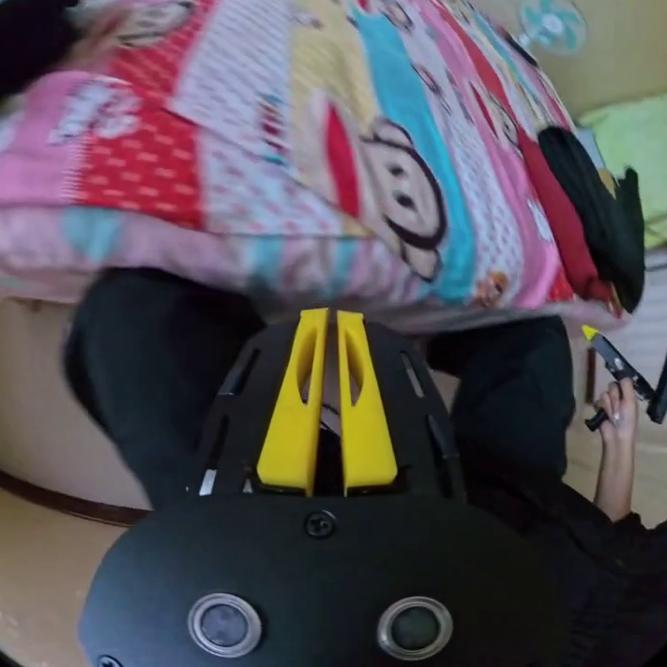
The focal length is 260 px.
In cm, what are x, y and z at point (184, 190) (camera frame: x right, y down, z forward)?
(-7.7, -7.2, 11.1)

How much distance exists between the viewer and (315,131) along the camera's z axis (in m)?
0.138

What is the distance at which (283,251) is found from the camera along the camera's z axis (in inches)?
5.40

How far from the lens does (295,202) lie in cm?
13.3

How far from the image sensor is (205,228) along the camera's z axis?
118 mm

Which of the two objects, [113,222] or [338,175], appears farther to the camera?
[338,175]

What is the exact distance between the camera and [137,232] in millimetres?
103

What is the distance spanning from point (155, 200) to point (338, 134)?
121 mm

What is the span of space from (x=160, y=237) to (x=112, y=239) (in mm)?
26

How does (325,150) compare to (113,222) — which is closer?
(113,222)

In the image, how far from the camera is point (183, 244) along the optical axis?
115 millimetres

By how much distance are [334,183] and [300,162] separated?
0.077 feet

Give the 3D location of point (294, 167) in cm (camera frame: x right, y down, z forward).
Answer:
(-2.3, -9.4, 13.1)

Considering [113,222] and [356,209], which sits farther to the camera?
[356,209]

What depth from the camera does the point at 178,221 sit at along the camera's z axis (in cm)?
11.1

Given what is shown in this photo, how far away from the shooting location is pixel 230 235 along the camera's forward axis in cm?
12.4

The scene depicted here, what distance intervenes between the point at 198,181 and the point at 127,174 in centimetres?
4.4
